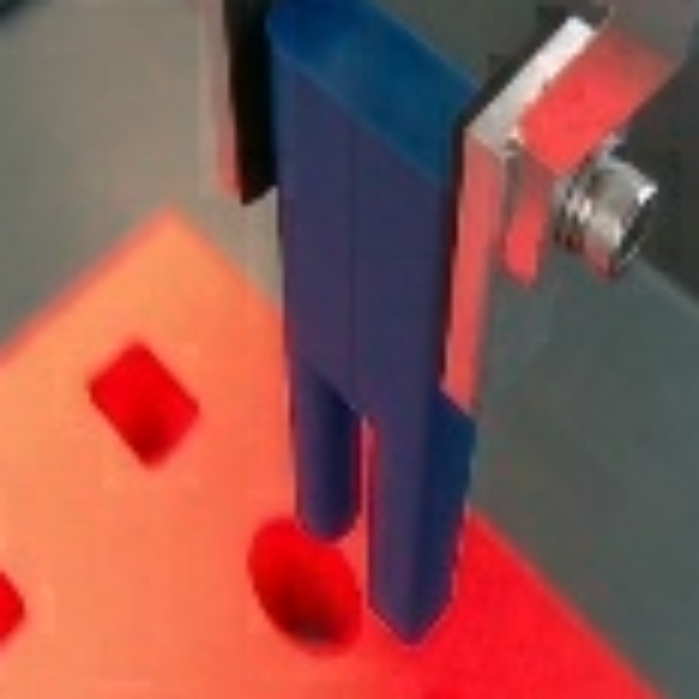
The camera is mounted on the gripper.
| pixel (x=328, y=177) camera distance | 13.8cm |
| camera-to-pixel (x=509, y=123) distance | 11.0cm |
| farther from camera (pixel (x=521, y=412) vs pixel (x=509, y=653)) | Pixel (x=521, y=412) |
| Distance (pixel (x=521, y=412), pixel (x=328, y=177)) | 24.0cm |
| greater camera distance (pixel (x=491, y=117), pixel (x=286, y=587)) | Pixel (x=286, y=587) |
